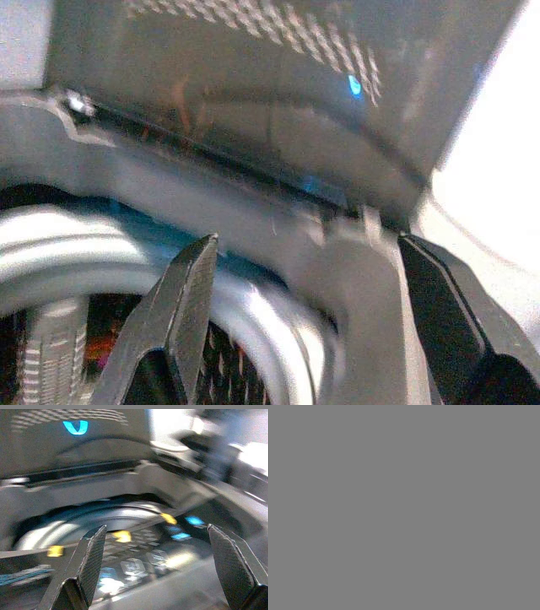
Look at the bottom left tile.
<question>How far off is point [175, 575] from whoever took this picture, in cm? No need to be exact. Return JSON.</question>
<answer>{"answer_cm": 18}</answer>
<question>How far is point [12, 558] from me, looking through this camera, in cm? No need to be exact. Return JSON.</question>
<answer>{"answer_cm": 19}</answer>
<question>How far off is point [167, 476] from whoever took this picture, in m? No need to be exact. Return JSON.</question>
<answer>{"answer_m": 0.45}</answer>
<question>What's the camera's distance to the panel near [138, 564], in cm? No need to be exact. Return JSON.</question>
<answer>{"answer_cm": 18}</answer>
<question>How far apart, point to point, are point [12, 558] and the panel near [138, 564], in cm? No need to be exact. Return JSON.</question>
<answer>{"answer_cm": 14}</answer>
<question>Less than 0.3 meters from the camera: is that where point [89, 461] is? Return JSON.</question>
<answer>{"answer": false}</answer>
